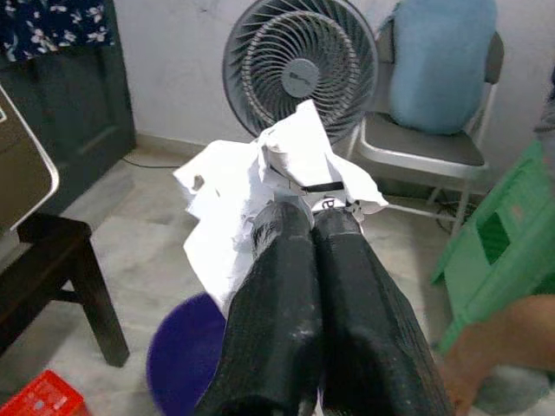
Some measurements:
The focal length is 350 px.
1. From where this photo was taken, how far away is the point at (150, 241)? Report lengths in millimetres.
1153 mm
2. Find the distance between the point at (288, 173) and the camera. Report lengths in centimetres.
11.3 cm
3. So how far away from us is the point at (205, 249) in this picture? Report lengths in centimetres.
11.5 cm
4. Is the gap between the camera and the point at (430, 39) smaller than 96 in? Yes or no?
yes
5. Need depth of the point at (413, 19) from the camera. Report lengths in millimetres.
1049 mm
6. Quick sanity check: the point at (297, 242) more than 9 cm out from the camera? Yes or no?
no
